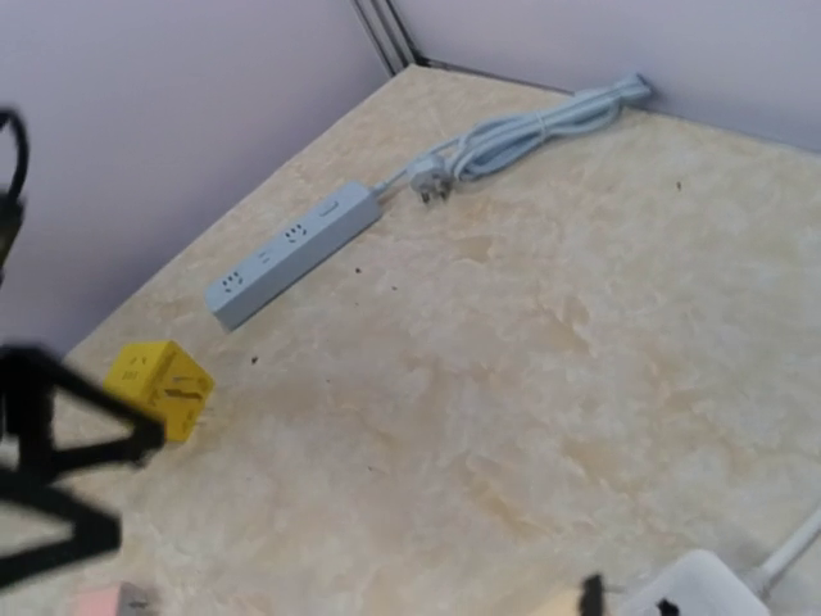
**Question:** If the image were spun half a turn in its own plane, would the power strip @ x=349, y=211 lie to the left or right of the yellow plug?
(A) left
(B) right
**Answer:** (A) left

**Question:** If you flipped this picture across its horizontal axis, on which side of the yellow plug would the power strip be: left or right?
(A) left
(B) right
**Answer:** (B) right

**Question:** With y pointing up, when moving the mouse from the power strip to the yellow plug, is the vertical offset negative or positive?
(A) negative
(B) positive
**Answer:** (A) negative

